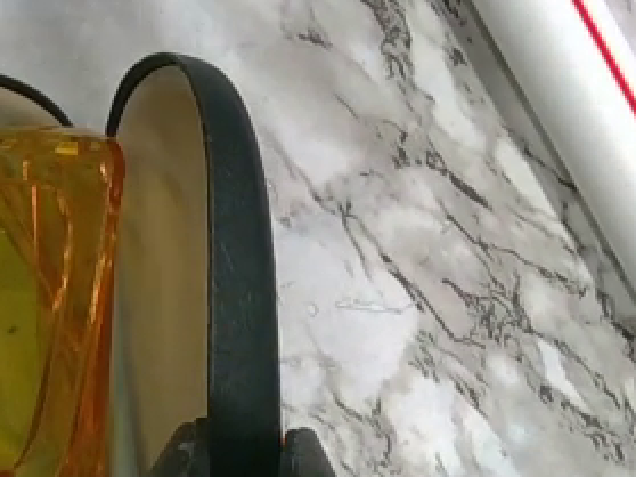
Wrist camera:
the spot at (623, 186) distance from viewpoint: 20.7cm
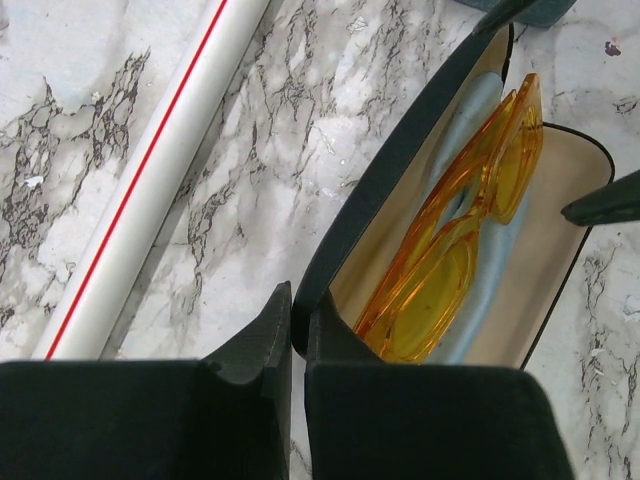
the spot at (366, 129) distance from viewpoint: 20.8cm
